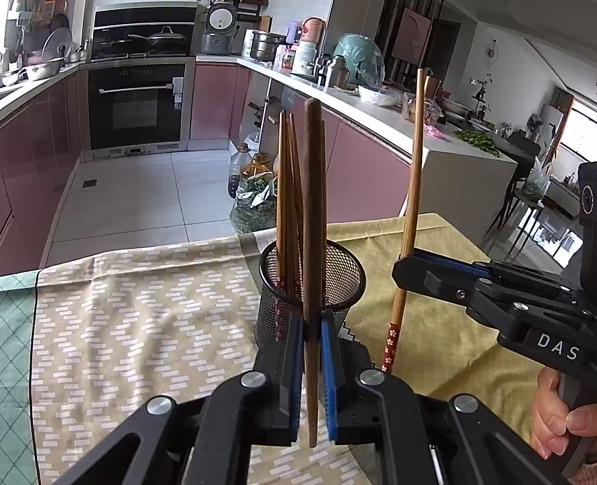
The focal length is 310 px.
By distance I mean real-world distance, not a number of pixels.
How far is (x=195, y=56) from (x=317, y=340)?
95.43 inches

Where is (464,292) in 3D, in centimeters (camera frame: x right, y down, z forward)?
(8.2, 2.5, 13.4)

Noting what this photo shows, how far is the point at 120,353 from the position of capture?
24.6 cm

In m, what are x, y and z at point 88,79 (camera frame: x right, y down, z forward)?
(-1.528, -1.168, 1.572)

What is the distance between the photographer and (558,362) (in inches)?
3.32

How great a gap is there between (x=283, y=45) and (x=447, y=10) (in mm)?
3286

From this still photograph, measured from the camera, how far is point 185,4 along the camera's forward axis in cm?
185.4

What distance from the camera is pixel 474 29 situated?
3153 millimetres

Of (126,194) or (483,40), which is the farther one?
(483,40)

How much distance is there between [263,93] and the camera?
1756 millimetres

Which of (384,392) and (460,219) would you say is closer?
(384,392)

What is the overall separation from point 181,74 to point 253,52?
56.3 cm

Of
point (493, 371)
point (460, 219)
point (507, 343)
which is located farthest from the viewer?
point (460, 219)

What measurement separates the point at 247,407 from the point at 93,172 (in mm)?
2402

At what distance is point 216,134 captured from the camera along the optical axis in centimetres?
238.1

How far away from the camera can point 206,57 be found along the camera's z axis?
6.255 feet

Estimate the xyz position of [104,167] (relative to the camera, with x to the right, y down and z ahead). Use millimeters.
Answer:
(-1475, -562, 1930)

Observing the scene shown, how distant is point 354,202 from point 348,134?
244 mm

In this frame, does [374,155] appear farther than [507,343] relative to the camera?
Yes

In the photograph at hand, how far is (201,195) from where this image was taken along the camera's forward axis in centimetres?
185.5

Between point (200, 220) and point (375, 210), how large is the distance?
1071 mm

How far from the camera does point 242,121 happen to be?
2.115 m

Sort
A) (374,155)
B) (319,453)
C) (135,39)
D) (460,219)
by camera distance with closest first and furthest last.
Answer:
(319,453) < (374,155) < (460,219) < (135,39)
